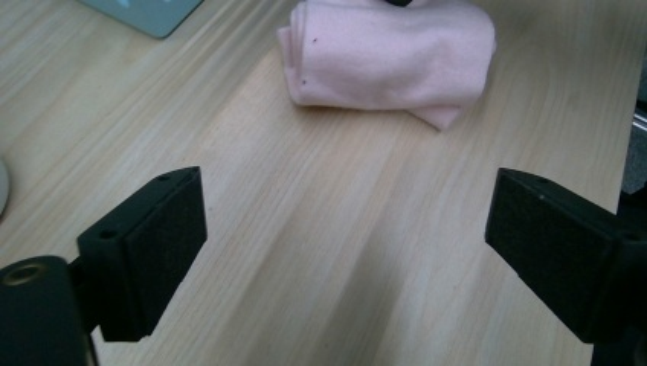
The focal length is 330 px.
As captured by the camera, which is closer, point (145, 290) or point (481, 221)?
point (145, 290)

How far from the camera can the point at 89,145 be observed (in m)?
0.143

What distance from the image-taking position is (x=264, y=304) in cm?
12.7

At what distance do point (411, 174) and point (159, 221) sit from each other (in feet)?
0.367

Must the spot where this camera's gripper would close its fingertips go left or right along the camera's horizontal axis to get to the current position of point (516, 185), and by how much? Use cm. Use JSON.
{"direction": "right", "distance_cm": 3.9}

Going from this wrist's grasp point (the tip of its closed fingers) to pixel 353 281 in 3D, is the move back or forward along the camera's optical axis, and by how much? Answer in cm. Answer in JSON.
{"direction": "forward", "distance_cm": 2.2}

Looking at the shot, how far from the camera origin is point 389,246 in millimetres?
140

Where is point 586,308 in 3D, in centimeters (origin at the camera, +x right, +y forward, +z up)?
(5.3, 6.7, -2.5)

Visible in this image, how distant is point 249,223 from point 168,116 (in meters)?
0.064

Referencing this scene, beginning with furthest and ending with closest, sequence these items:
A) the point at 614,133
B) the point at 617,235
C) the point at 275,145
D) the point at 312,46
the point at 614,133
the point at 275,145
the point at 312,46
the point at 617,235

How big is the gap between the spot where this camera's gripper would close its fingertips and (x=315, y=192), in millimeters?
36

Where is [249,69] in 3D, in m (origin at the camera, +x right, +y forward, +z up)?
(-0.037, 0.166, 0.057)

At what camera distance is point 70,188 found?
136 mm

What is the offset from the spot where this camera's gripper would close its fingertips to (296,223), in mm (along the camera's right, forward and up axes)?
(-21, 28, -15)

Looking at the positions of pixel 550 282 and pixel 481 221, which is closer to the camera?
pixel 550 282

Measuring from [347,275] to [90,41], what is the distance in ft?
0.549

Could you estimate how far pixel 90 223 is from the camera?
132mm

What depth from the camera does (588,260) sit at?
6.5cm

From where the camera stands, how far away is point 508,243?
0.088 m

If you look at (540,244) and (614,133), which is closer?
(540,244)

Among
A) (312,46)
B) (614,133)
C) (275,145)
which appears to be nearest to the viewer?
(312,46)

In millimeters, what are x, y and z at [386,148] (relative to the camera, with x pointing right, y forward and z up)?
(30, 157, 16)

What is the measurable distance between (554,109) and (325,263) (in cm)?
14.8

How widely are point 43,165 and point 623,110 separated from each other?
28.8 centimetres

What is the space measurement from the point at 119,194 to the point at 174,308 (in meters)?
0.053

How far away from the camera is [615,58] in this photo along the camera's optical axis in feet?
0.638

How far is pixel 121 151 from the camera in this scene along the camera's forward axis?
0.144 m
